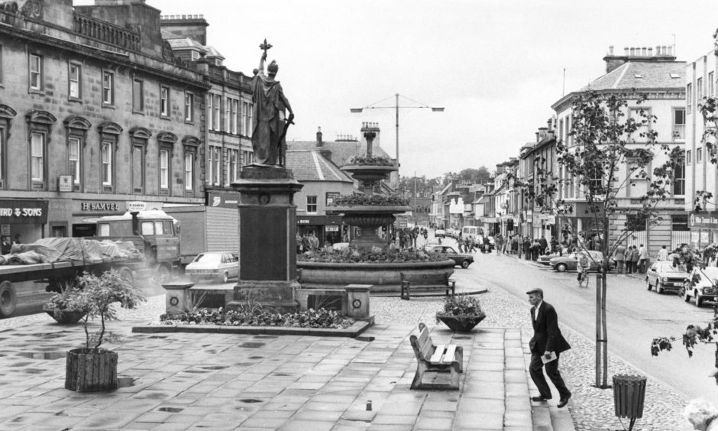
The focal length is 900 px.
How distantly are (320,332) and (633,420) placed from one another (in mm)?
7961

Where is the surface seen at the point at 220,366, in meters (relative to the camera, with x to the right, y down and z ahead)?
(-2.19, 2.39, 14.19)

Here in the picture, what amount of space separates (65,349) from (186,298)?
12.6ft

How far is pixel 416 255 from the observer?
103 ft

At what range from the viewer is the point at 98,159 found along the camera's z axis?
43.8 metres

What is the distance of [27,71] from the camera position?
126 feet

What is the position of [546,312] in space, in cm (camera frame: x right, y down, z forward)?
(246, 127, 1179)

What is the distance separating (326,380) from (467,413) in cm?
275

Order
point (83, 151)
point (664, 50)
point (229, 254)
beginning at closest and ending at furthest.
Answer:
point (229, 254) → point (83, 151) → point (664, 50)

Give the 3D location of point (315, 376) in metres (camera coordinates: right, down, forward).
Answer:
(-0.65, 2.42, 13.50)

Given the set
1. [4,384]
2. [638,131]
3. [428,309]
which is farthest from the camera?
[638,131]

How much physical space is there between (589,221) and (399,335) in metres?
49.9

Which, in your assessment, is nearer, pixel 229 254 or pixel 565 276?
pixel 229 254

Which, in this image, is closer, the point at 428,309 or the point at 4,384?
the point at 4,384

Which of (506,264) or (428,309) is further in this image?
(506,264)

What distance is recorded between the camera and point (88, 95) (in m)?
42.8

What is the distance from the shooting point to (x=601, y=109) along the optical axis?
1375 cm

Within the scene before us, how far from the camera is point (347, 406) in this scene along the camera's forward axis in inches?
450

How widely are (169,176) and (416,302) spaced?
27990 mm

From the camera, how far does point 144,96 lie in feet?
158

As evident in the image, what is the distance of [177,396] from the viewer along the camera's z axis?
468 inches

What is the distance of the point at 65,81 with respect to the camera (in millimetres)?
41000

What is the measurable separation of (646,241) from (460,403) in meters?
50.3
